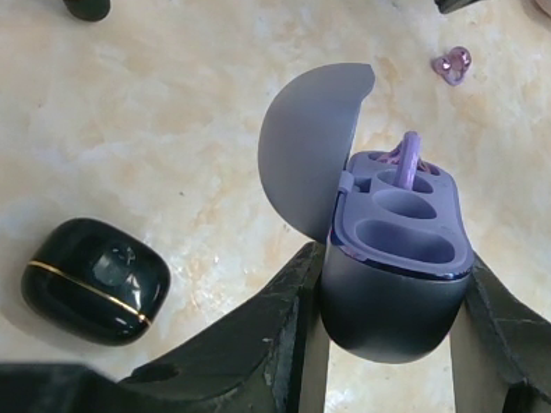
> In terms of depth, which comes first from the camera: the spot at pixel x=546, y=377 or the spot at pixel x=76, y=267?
The spot at pixel x=546, y=377 is nearer the lens.
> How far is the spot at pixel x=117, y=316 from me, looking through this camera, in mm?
I'd estimate 258 mm.
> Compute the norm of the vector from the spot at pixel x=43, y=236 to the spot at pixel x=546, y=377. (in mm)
About 243 mm.
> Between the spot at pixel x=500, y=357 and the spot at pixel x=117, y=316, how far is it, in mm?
They're about 200 mm apart.
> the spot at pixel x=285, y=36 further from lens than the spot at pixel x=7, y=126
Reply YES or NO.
YES.
